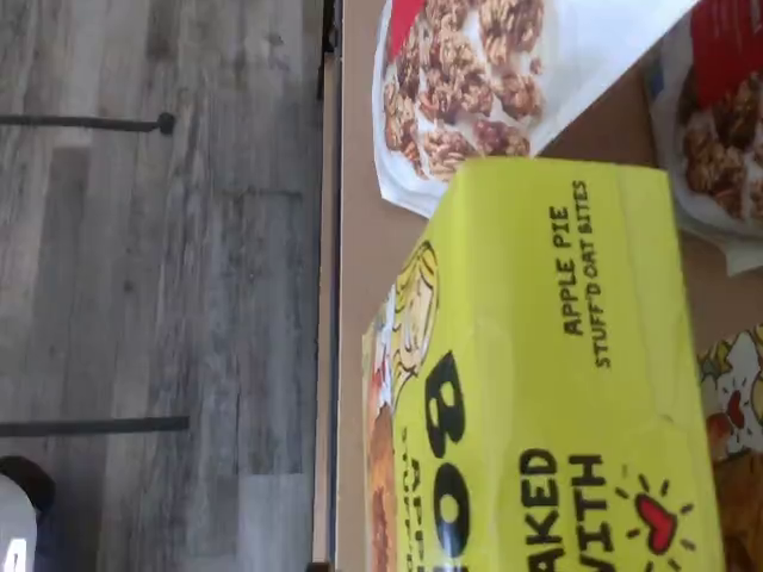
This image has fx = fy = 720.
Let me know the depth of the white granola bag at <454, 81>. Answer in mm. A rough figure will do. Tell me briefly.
240 mm or so.
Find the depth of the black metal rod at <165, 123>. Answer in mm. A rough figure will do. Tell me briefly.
Depth: 1125 mm.
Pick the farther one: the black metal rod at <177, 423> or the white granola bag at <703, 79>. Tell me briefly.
The black metal rod is farther.
